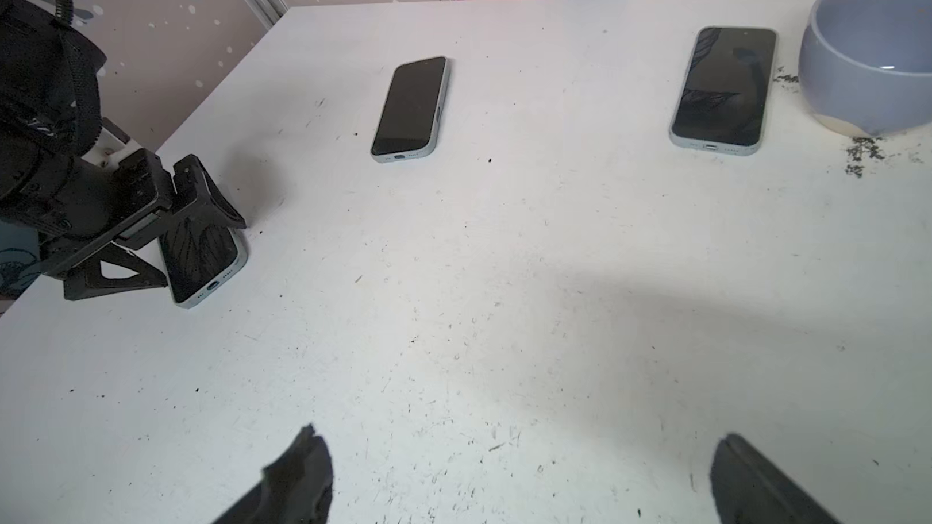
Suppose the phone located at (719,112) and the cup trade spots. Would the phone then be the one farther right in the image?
Yes
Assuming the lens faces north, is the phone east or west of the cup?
West
